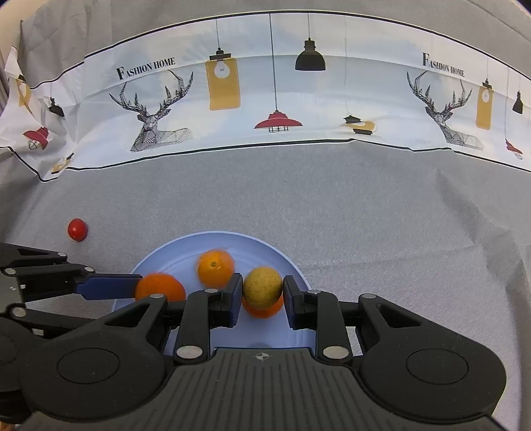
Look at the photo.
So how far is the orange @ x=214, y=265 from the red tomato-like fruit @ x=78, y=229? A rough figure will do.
About 23cm, straight-line.
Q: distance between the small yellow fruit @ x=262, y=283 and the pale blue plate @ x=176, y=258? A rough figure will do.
Roughly 15cm.
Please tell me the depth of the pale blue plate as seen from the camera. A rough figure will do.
Around 25cm.
